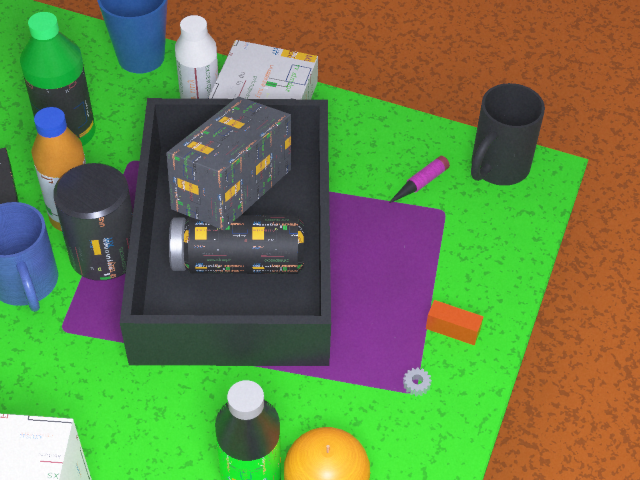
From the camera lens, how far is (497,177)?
128.4 centimetres

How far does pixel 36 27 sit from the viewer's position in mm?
1198

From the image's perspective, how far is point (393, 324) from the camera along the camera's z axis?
117.3 centimetres

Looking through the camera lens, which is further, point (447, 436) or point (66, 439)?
point (447, 436)

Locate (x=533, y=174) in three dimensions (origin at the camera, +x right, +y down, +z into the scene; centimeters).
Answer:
(24.4, -7.5, 130.4)

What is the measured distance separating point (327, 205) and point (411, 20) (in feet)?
4.737

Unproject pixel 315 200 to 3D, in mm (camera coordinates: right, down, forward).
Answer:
(-5, -44, 1270)

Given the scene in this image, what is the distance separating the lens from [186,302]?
1.182 metres

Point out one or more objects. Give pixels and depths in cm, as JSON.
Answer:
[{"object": "gear", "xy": [417, 387], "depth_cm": 111.6}, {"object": "bottle", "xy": [57, 75], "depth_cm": 122.5}]

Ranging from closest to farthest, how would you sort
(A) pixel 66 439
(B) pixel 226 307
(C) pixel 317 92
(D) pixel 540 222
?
(A) pixel 66 439 < (B) pixel 226 307 < (D) pixel 540 222 < (C) pixel 317 92

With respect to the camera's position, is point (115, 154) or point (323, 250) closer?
point (323, 250)

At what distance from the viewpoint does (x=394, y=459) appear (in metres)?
1.078

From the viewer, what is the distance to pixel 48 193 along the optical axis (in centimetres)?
119.5

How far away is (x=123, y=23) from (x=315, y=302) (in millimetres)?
409

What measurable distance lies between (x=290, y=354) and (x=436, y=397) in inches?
5.89

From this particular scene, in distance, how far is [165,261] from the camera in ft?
3.984

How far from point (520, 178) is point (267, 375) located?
380 mm

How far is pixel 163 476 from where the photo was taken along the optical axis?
1063 millimetres
